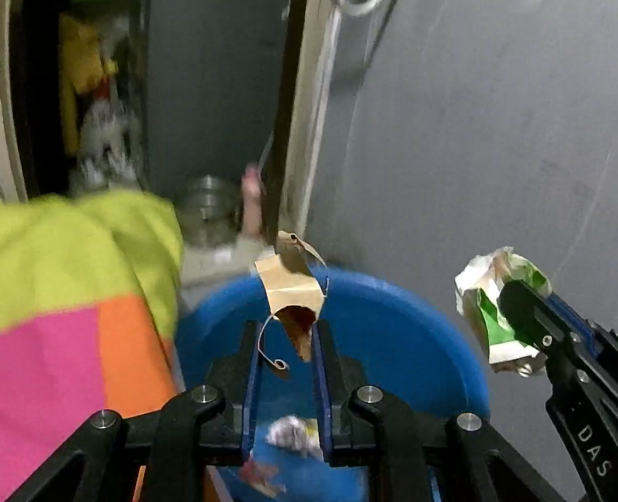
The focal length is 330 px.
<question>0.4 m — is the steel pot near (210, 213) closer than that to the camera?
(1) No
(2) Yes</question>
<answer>1</answer>
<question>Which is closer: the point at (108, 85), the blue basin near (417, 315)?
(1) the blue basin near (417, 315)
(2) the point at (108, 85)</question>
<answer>1</answer>
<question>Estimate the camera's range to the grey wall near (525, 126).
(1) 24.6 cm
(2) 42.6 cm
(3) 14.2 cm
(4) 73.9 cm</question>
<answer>2</answer>
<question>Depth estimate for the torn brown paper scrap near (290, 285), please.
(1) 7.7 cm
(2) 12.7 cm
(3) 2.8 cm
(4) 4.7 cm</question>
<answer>2</answer>
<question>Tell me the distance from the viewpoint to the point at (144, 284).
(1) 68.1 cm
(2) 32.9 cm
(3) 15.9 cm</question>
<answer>3</answer>
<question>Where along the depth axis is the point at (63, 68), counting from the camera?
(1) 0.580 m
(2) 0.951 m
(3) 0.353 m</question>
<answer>2</answer>
